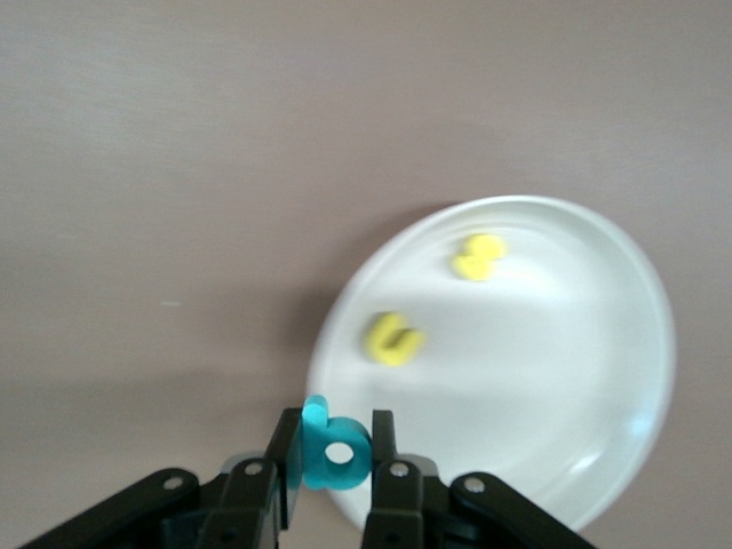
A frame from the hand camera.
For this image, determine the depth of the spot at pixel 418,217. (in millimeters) 232 mm
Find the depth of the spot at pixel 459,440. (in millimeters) 250 mm
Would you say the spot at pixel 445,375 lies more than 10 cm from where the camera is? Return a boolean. True
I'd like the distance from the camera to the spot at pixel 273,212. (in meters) 0.218 m
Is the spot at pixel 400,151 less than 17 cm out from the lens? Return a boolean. False
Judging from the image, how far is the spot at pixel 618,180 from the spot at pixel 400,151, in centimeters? 12.9 cm
